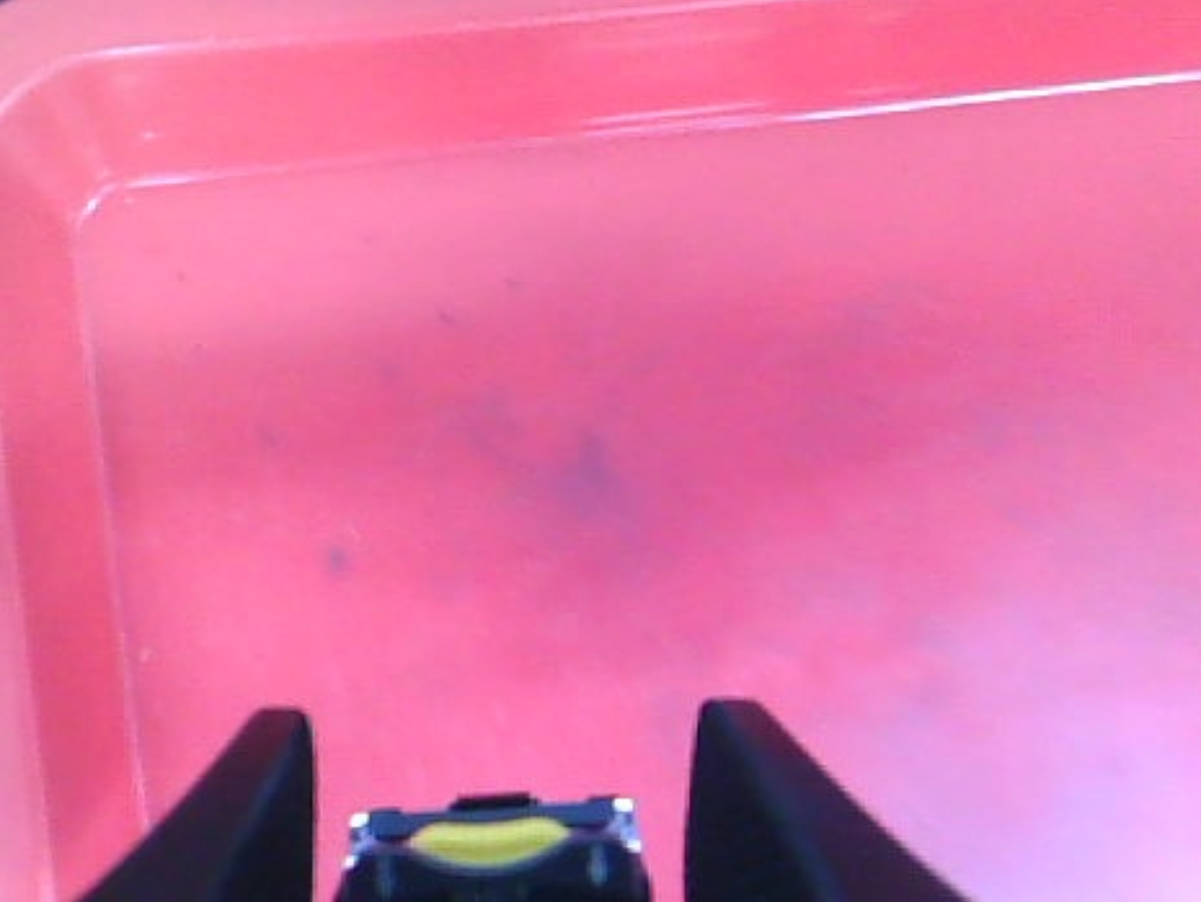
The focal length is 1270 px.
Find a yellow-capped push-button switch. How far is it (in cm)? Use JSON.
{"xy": [504, 841], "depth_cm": 10.8}
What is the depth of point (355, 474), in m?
0.242
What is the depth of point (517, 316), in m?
0.251
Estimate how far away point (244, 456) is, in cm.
24.0
